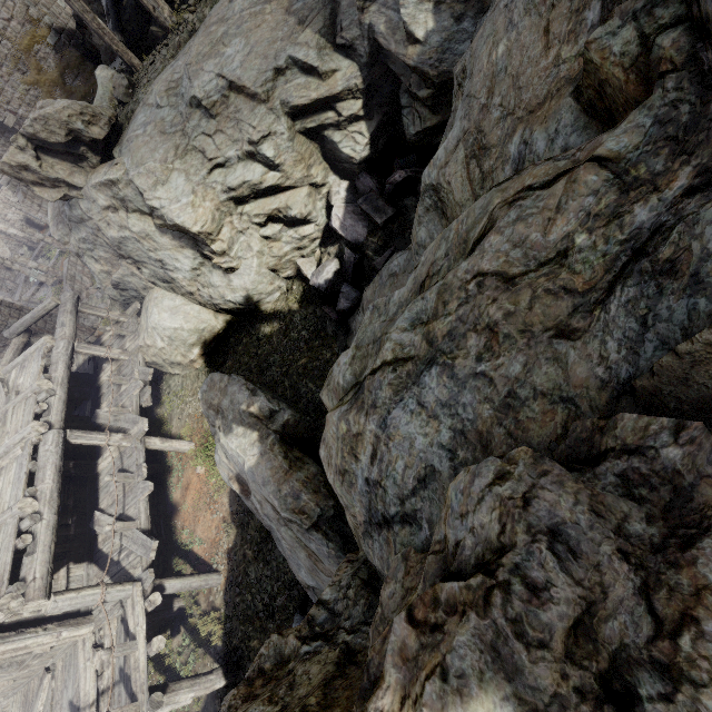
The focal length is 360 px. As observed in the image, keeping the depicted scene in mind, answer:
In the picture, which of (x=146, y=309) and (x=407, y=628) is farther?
(x=146, y=309)

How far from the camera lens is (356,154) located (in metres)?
9.72

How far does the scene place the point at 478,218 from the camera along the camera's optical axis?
9.41ft

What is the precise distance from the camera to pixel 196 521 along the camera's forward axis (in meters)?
12.3

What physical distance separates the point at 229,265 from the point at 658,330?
38.4 feet

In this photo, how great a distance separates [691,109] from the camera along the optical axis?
2.09 m

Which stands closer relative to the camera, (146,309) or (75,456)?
(75,456)

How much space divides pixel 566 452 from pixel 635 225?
1.46m

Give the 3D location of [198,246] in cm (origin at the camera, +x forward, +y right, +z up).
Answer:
(1169, -517, 360)

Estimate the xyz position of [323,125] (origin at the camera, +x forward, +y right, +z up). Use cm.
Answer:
(958, -88, 621)

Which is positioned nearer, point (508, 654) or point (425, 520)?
point (508, 654)

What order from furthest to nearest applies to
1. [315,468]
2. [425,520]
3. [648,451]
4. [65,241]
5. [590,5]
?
[65,241]
[315,468]
[590,5]
[425,520]
[648,451]

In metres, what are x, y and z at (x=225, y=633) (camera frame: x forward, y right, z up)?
(10.23, -3.76, -7.97)

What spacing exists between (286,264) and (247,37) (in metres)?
5.82

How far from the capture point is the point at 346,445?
9.43 feet

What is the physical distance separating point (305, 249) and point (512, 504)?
37.2ft

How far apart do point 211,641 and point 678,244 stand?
13556 mm

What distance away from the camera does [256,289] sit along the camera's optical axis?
12211 mm

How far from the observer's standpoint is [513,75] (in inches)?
156

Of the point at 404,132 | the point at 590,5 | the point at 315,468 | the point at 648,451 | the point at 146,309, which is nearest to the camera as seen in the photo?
the point at 648,451

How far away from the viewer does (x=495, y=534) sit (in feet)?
4.23

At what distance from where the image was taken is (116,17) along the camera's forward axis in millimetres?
11969

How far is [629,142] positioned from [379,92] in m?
8.84
